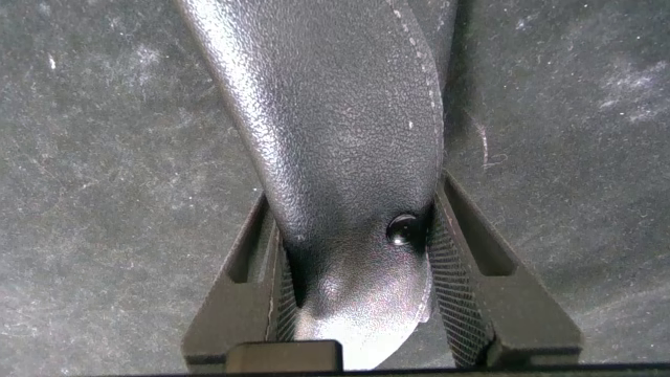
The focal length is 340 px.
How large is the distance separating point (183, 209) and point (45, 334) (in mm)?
146

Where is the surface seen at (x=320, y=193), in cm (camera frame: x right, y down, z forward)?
(-0.2, 0.1, 8.5)

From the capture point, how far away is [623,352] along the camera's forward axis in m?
0.167

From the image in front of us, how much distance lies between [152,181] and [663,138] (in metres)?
0.182

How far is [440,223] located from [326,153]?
37 mm

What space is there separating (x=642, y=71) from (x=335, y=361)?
11.9cm

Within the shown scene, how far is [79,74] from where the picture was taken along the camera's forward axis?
114 millimetres

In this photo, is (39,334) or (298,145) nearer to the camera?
(298,145)

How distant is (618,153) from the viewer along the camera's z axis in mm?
113

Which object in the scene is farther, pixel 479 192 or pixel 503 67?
pixel 479 192

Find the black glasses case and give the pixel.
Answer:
(335, 115)

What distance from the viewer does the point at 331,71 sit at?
7.4cm

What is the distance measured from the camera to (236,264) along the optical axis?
84 mm

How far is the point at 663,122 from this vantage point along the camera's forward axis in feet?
0.349

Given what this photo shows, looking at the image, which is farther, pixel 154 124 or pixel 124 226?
pixel 124 226

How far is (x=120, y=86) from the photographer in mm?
115

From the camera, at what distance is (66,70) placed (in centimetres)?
11.3

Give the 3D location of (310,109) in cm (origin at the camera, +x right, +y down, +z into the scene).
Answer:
(-0.4, -1.8, 7.6)
